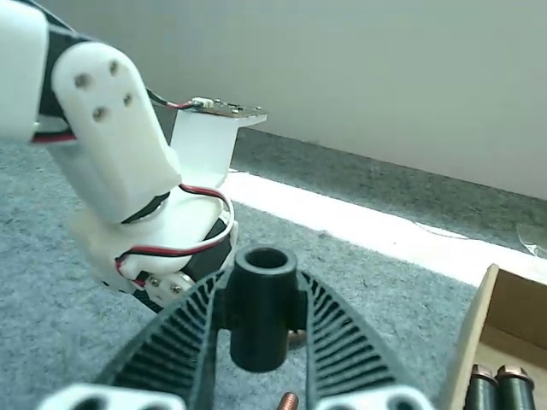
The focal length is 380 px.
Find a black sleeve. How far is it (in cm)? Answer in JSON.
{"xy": [258, 303], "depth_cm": 11.6}
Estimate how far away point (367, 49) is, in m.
0.424
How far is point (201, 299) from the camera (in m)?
0.108
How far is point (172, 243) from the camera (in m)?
0.155
